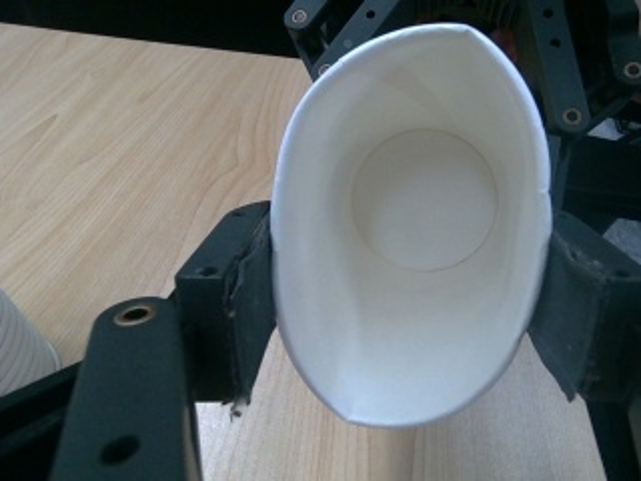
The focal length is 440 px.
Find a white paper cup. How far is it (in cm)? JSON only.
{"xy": [411, 207], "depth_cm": 12.9}
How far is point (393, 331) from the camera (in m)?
0.109
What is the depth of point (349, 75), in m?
0.092
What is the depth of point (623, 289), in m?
0.072
